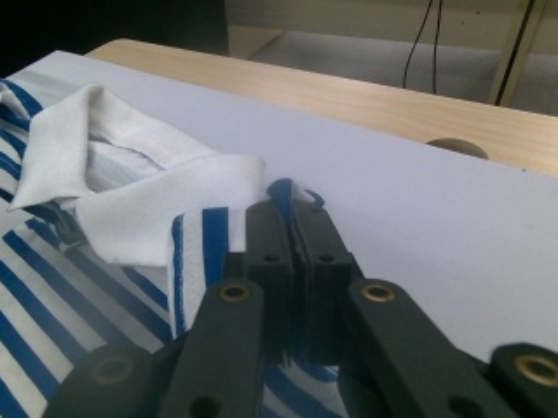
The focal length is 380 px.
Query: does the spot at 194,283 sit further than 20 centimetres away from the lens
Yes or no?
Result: no
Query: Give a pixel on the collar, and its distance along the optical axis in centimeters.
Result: 133,187, 15.0 centimetres
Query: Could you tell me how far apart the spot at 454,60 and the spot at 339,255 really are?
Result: 176.0 centimetres
